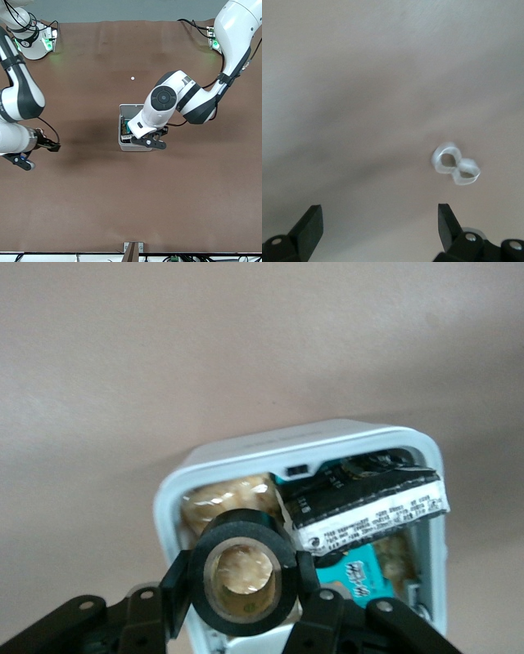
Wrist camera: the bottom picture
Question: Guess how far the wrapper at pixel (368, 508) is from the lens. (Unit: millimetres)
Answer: Depth: 152 millimetres.

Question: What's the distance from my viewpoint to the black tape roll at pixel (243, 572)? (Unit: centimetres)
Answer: Roughly 16.2 centimetres.

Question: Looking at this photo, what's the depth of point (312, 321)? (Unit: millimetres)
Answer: The camera is 258 millimetres from point (312, 321).

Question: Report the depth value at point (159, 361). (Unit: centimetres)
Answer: Somewhere near 25.4 centimetres.

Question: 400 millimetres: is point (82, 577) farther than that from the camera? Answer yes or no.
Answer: No

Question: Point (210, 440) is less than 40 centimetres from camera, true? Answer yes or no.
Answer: Yes

